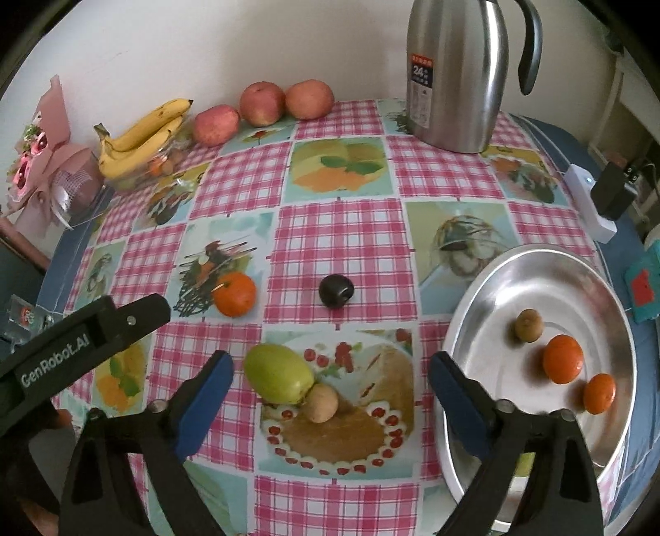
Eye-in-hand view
**Question:** How far is pixel (366, 80) from me, looking through this camera?
**Answer:** 0.316 m.

**Question:** How far is pixel (405, 230) from me, looking through this camera?
**Answer:** 0.219 m.

**Question:** How far is pixel (208, 89) from me, looking through this camera?
**Answer:** 0.311 m.

**Question:** How far is pixel (346, 198) from me, looking through this camera?
**Answer:** 0.245 m.

**Question:** How far is pixel (243, 478) from me, looking through this camera?
**Answer:** 0.147 m.

**Question:** How far is pixel (414, 111) from me, looking through this camera?
**Answer:** 0.254 m.

